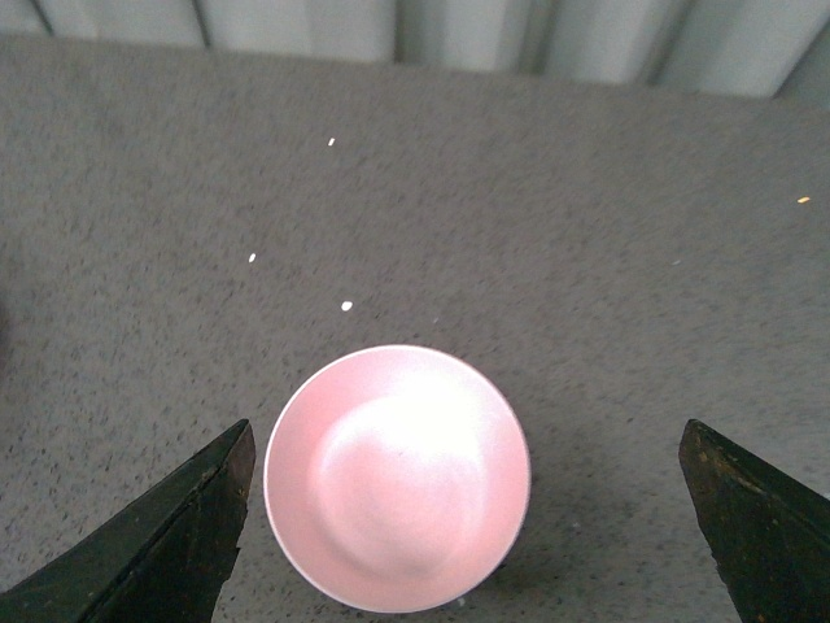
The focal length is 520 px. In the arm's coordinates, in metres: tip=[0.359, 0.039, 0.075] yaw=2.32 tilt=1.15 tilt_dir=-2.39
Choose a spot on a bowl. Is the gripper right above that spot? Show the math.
Bowl: at (396, 476)
Where the gripper would land: (427, 578)
Offset right in the picture ≈ -0.015 m
Offset up in the picture ≈ 0.050 m
Picture right, in the arm's axes = (cos(yaw), sin(yaw)) = (cos(2.32), sin(2.32)) = (-0.681, 0.732)
Picture up, in the arm's axes = (-sin(yaw), cos(yaw)) = (-0.732, -0.681)
Move = offset right × picture right + offset up × picture up = -0.015 × (-0.681, 0.732) + 0.050 × (-0.732, -0.681) = (-0.026, -0.045) m
Target = tip + move = (0.359, 0.039) + (-0.026, -0.045) = (0.333, -0.006) m
Distance to move = √((-0.026)² + (-0.045)²) = 0.052 m
Lined up (within 0.02 m)? 0.052 ≥ 0.02, so no
